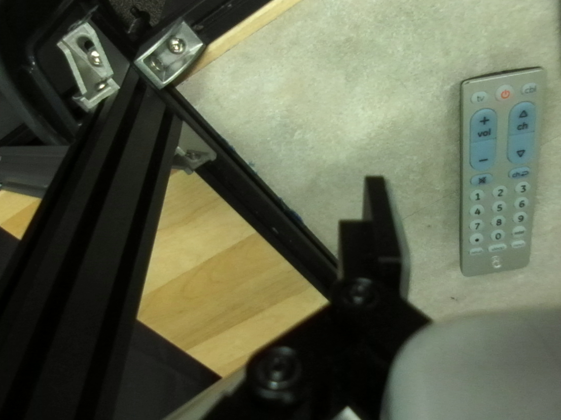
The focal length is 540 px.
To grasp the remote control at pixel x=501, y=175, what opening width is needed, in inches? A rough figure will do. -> About 2 inches, judging by the image.
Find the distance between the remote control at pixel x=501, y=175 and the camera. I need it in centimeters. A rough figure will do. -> Around 34 centimeters.
